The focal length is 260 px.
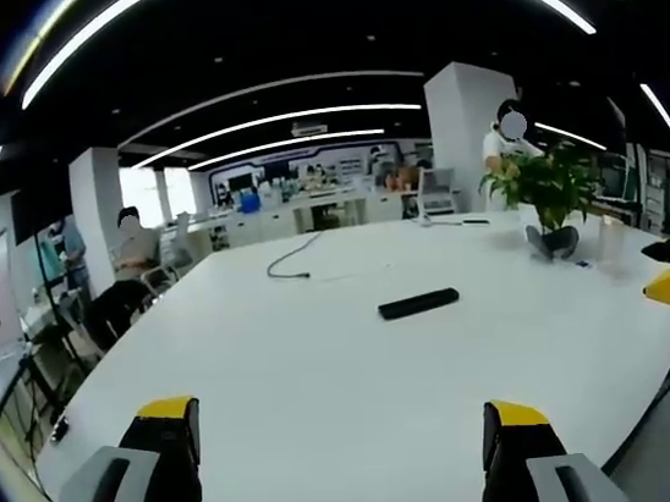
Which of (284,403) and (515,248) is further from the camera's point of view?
(515,248)

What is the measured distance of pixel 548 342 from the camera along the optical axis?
0.836ft

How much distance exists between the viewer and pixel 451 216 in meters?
1.12

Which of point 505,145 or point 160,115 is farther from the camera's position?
point 160,115

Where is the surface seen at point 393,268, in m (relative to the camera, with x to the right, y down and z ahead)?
(0.141, 0.041, 0.616)

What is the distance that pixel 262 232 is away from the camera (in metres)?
2.76

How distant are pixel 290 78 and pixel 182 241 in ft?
8.44

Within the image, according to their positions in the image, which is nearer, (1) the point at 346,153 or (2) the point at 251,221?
(2) the point at 251,221

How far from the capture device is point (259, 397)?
271 millimetres

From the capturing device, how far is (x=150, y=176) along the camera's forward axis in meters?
3.85

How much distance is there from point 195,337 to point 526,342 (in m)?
0.56

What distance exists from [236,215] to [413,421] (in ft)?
9.60

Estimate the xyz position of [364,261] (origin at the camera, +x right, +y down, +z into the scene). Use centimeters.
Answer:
(8.0, 3.0, 69.2)

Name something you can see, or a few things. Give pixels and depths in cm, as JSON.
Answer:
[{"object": "white tabletop", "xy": [307, 375], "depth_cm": 30.5}, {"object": "remote", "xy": [418, 303], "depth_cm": 42.0}]

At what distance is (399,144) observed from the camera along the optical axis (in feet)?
15.41

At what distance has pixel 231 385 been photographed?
0.969 ft

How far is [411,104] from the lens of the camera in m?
4.25

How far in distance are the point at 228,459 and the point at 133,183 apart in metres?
4.79
